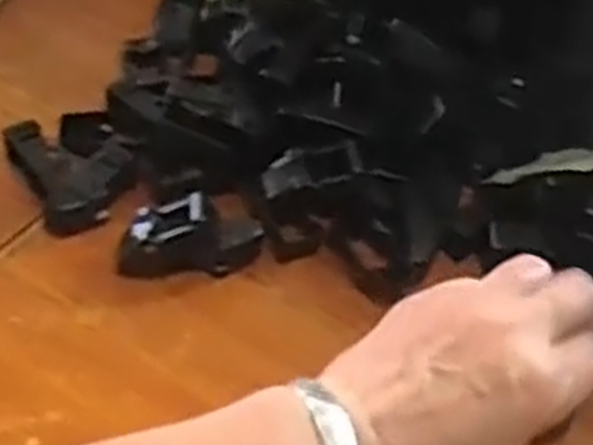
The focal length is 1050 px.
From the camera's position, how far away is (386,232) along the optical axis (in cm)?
51.2

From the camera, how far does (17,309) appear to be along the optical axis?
1.571ft

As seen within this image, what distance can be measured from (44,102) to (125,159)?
0.280 feet

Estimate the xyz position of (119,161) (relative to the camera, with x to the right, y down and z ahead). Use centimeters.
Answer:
(-8.5, -2.9, 51.5)

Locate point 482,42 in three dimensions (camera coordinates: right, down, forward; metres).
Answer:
(0.111, -0.107, 0.622)

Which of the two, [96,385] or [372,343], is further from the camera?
[96,385]

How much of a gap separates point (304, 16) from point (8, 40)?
0.535 feet

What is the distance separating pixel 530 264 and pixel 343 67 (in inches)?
6.48

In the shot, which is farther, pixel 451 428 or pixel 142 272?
pixel 142 272

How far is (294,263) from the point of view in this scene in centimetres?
51.2

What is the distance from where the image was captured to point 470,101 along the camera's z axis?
1.734ft

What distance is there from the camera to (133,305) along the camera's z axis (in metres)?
0.49

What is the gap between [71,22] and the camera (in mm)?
602

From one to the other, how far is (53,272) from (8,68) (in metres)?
0.14

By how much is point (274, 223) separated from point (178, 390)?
0.301ft

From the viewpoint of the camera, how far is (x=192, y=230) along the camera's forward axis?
47.5cm

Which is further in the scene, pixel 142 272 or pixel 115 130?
pixel 115 130

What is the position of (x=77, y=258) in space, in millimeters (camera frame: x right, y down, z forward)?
(-102, 17, 500)

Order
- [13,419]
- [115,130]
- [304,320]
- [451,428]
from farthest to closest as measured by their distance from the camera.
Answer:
[115,130], [304,320], [13,419], [451,428]

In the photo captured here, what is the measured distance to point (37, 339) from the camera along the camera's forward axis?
18.50 inches

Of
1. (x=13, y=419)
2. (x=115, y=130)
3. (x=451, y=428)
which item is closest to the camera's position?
(x=451, y=428)

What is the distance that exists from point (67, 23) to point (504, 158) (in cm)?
25.6

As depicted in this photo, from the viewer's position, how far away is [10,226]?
51.1cm
